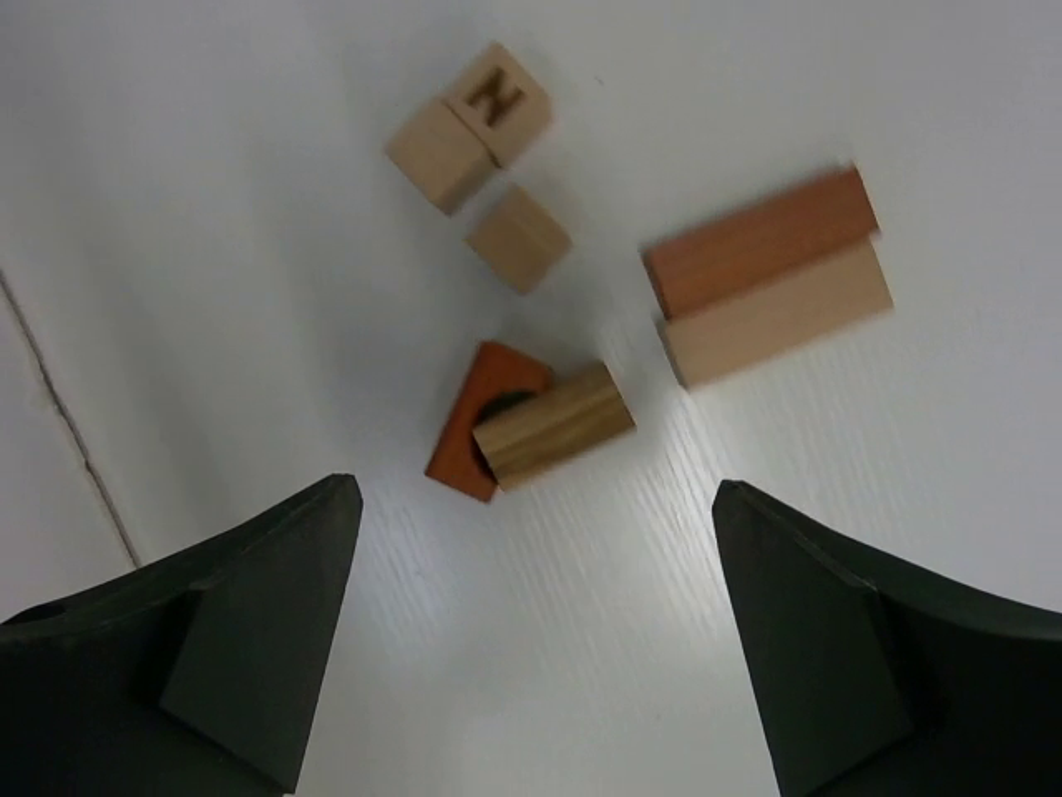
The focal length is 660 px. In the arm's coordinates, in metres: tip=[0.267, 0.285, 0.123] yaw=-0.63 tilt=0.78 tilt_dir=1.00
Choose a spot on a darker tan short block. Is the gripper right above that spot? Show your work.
Darker tan short block: at (551, 425)
Where the gripper would land: (549, 440)
Error right in the picture ≈ 0.001 m
Error up in the picture ≈ 0.006 m
Picture right, in the arm's axes = (cos(yaw), sin(yaw)) = (cos(-0.63), sin(-0.63)) = (0.808, -0.589)
Picture up, in the arm's axes = (-sin(yaw), cos(yaw)) = (0.589, 0.808)
Move = error right × picture right + error up × picture up = 0.001 × (0.808, -0.589) + 0.006 × (0.589, 0.808) = (0.004, 0.004) m
Goal = tip + move = (0.267, 0.285) + (0.004, 0.004) = (0.271, 0.289) m
Distance to move = √(0.004² + 0.004²) = 0.006 m
Lined up (within 0.02 m)? 0.006 < 0.02, so yes
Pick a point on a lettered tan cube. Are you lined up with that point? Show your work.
Lettered tan cube: at (501, 100)
Where the gripper would land: (549, 440)
Error right in the picture ≈ -0.017 m
Error up in the picture ≈ 0.129 m
Picture right, in the arm's axes = (cos(yaw), sin(yaw)) = (cos(-0.63), sin(-0.63)) = (0.808, -0.589)
Picture up, in the arm's axes = (-sin(yaw), cos(yaw)) = (0.589, 0.808)
Move = error right × picture right + error up × picture up = -0.017 × (0.808, -0.589) + 0.129 × (0.589, 0.808) = (0.062, 0.114) m
Goal = tip + move = (0.267, 0.285) + (0.062, 0.114) = (0.329, 0.399) m
Distance to move = √(0.062² + 0.114²) = 0.130 m
Lined up (within 0.02 m)? 0.130 ≥ 0.02, so no
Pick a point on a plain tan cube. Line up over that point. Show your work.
Plain tan cube: at (435, 158)
Where the gripper would land: (549, 440)
Error right in the picture ≈ -0.043 m
Error up in the picture ≈ 0.108 m
Picture right, in the arm's axes = (cos(yaw), sin(yaw)) = (cos(-0.63), sin(-0.63)) = (0.808, -0.589)
Picture up, in the arm's axes = (-sin(yaw), cos(yaw)) = (0.589, 0.808)
Move = error right × picture right + error up × picture up = -0.043 × (0.808, -0.589) + 0.108 × (0.589, 0.808) = (0.029, 0.113) m
Goal = tip + move = (0.267, 0.285) + (0.029, 0.113) = (0.296, 0.398) m
Distance to move = √(0.029² + 0.113²) = 0.117 m
Lined up to begin with (within 0.02 m)? 0.117 ≥ 0.02, so no
